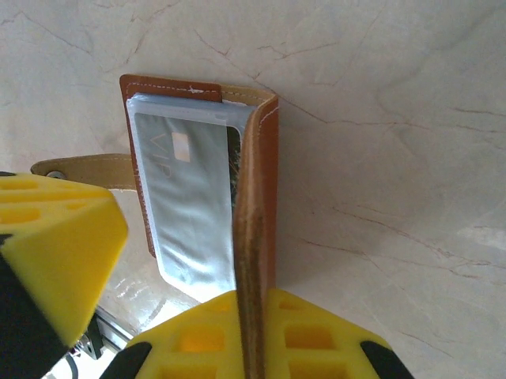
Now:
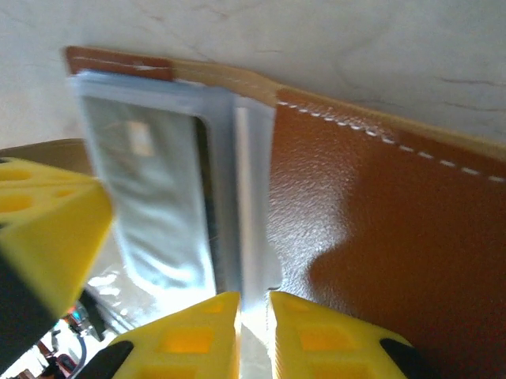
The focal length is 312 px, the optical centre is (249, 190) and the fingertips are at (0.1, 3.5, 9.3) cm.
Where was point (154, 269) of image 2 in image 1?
[183, 265]
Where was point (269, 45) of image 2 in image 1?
[321, 79]
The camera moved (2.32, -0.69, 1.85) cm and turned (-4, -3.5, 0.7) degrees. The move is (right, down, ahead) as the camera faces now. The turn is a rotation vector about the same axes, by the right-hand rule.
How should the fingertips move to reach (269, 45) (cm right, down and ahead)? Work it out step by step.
Match in image 1: (321, 79)
Lens distortion: small
Without the rotation = (321, 79) rotated by (4, 3.5, -0.7) degrees = (342, 51)
Parallax in x = 342 - 269 = 73 px
Pixels from centre = 342 - 249 = 93 px
Depth = (focal length · move right - pixels from centre · move ahead) / parallax = (312 · 2.32 - 93 · 1.85) / 73 = (723.84 - 172.05) / 73 = 551.79 / 73 = 7.6 cm
Right of the camera = (x - centre x) · depth / focal length = (269 - 249) · 7.6 / 312 = 0.5 cm
Down from the camera = (y - centre y) · depth / focal length = (45 - 190) · 7.6 / 312 = -3.5 cm
Offset = (right, down, depth) - fingertips = (0.5, -3.5, 7.6) - (0.1, 3.5, 9.3) = (0.4, -7.0, -1.7) cm
Between the fingers? no
